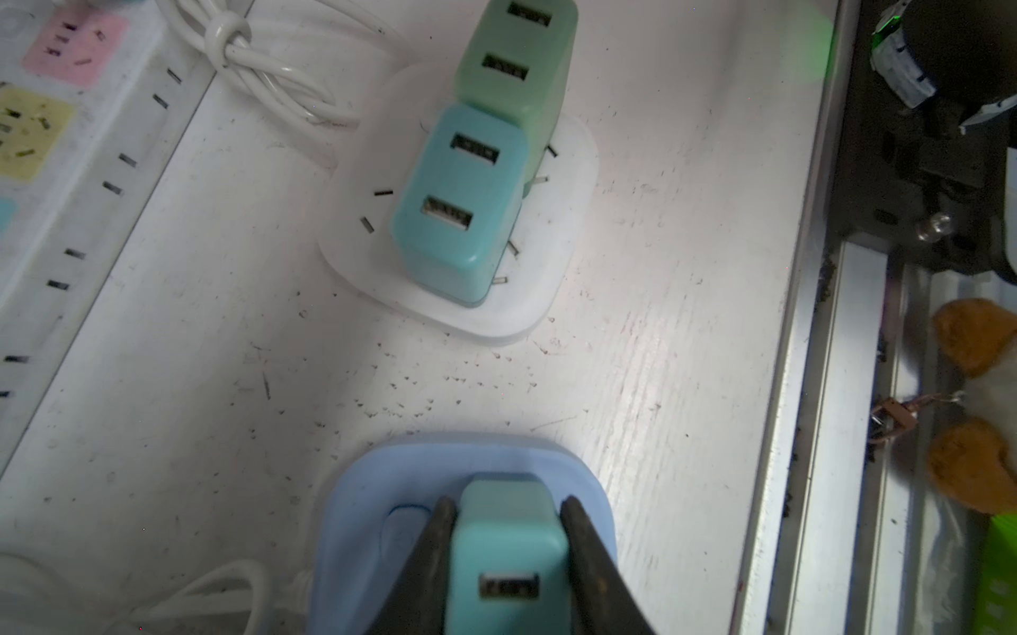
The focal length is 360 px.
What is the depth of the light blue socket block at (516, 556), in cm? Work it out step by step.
Actual size ≈ 2.4 cm
Edge pixels: (451, 556), (568, 556)
Size in the image = 568 - 451 = 117 px
Distance from the camera = focal length * actual size / size in the image = 360 * 2.4 / 117 = 7.4 cm
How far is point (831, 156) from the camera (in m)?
0.179
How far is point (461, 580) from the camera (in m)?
0.074
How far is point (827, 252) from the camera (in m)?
0.170
